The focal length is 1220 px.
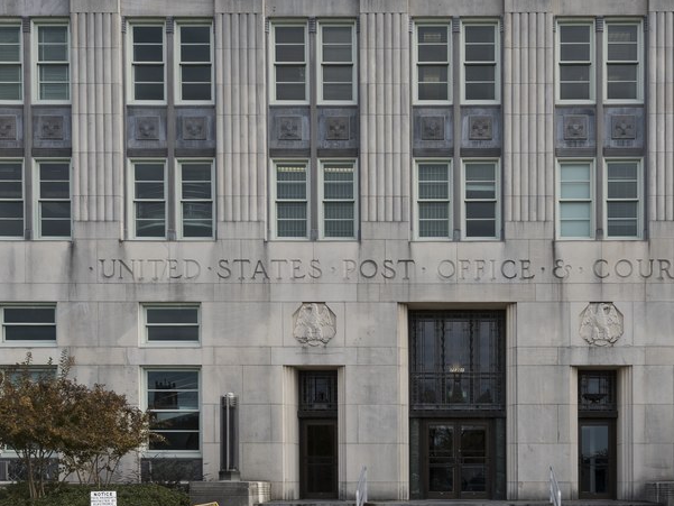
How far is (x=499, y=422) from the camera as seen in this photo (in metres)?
30.1

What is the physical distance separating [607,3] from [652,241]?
5.93 metres

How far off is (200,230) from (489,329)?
24.8 ft

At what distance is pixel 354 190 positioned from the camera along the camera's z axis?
98.4 feet

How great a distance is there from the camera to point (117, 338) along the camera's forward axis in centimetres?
3009

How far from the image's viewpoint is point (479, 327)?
99.4ft

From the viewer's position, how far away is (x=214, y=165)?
98.9 ft

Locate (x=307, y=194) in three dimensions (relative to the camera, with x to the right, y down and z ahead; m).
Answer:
(-0.69, -1.45, 30.09)

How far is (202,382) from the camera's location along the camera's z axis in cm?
3005

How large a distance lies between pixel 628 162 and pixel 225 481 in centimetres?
1219

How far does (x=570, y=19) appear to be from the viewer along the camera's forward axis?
2952cm

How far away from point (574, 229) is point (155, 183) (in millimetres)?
10364

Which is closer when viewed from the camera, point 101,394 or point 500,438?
point 101,394

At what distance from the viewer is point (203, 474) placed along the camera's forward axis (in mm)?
29848

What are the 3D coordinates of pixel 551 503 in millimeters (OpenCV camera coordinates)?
(5020, 5820, 28572)

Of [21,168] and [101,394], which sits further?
[21,168]

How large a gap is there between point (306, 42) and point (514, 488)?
11941 mm

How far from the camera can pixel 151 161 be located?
1192 inches

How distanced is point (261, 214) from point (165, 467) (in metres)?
6.44

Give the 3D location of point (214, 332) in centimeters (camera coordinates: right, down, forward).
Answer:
(-292, 190, 3000)

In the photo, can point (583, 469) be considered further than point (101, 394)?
Yes
